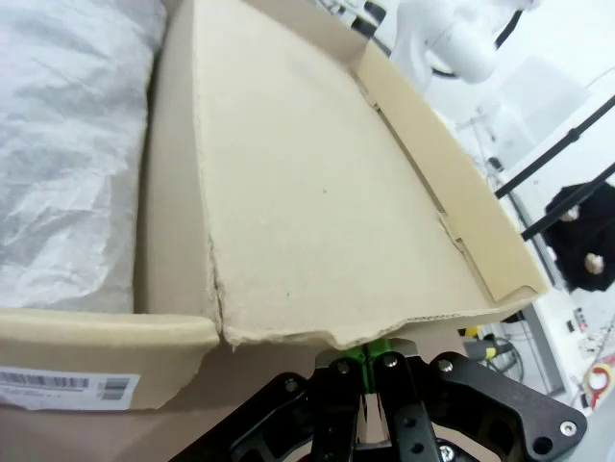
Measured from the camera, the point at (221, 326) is 0.089 m away.
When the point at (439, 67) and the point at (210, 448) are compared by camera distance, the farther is the point at (439, 67).
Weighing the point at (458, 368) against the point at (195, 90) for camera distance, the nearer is the point at (458, 368).
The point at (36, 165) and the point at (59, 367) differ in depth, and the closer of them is the point at (59, 367).
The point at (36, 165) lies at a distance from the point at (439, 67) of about 0.782 m.
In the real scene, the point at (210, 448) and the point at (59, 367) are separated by 0.046 m, point to point.
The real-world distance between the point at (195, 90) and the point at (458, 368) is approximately 0.150 m.
